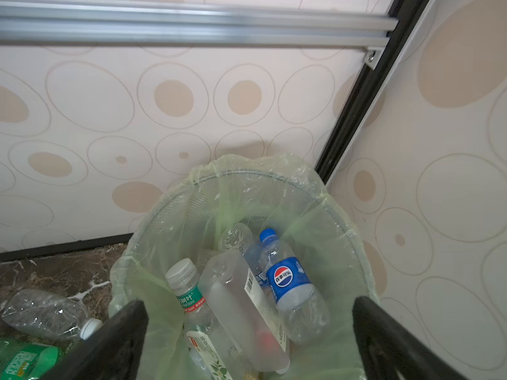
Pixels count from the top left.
> How far is the blue-label bottle at (292,288) from the end effector fingertips? No need to be exact.
23 cm
> Hey, is the bin at (334,230) within 10 cm of your fingertips right now? True or false?
false
> Side offset from my fingertips to the white-capped bottle at (189,296)? No need to be exact.
8 cm to the left
> Tell me the along-axis distance from the gripper's tips to the white-capped bottle at (189,296). No need to be exact.
13 cm
